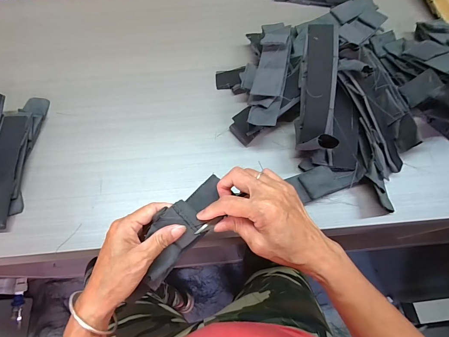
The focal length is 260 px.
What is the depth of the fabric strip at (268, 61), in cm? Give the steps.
Edge pixels: (280, 27), (265, 97)
True size ≈ 11.9 cm
Size in the image = √((280 - 265)² + (97 - 27)²) = 72 px
Depth = focal length · true size / size in the image = 260 · 11.9 / 72 = 43.0 cm
